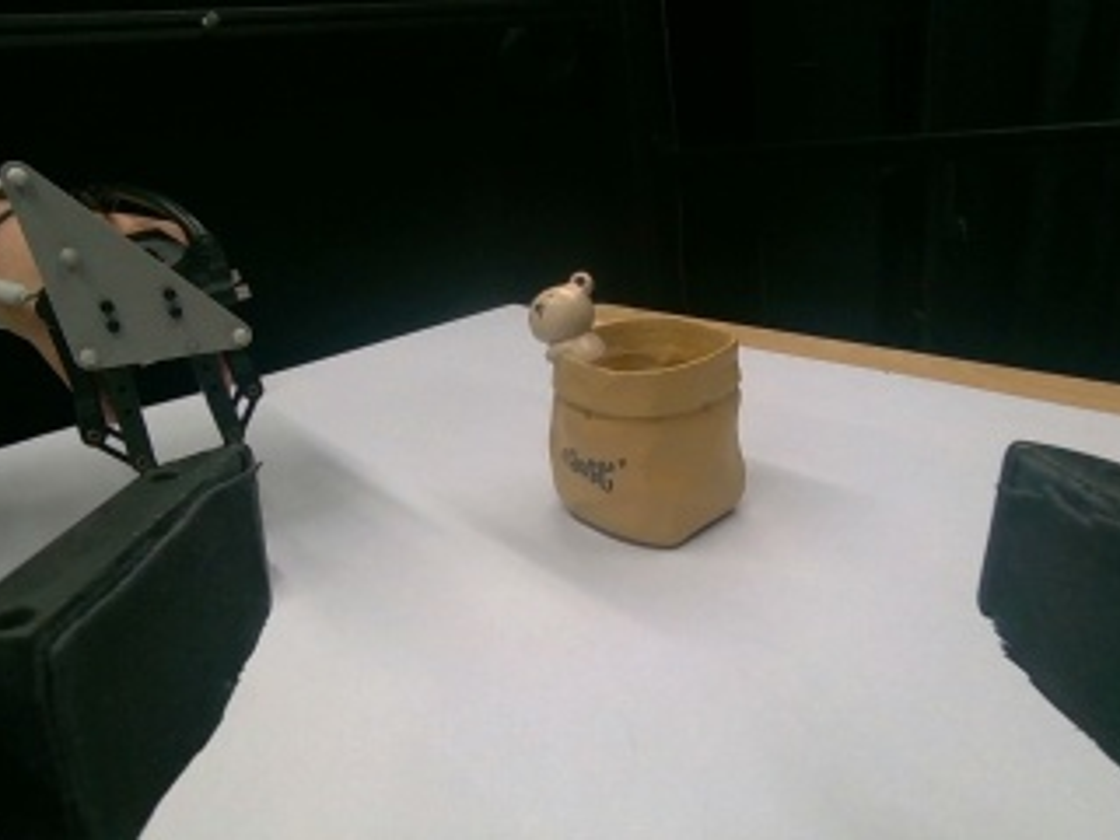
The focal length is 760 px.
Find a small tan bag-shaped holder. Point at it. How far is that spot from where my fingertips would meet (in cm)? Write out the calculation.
Where the fingertips would meet: at (611, 464), depth ≈ 11.2 cm
Small tan bag-shaped holder: at (642, 435), depth ≈ 29.2 cm
Ahead = object depth − fingertip depth = 29.2 − 11.2 = 18.0 cm
Right of the fingertips ≈ 2.6 cm
Down from the fingertips ≈ 0.0 cm
Straight-line distance = √(ahead² + right² + down²) = √(18.0² + 2.6² + 0.0²) = 18.2 cm
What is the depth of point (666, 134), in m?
1.533
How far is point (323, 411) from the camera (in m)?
0.524
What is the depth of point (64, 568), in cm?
6.5
